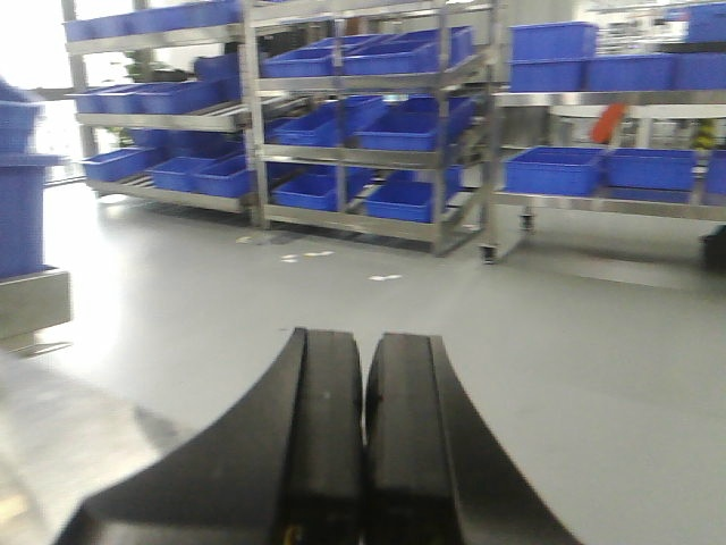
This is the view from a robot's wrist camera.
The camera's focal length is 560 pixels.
What's the range from the camera to the blue crate at pixel (553, 40)? Measure in metres. A rough figure will do. Digits only. 2.5
Okay, and how long is the blue crate at pixel (553, 40)? Measure in metres. A rough figure will do. Digits only. 0.4
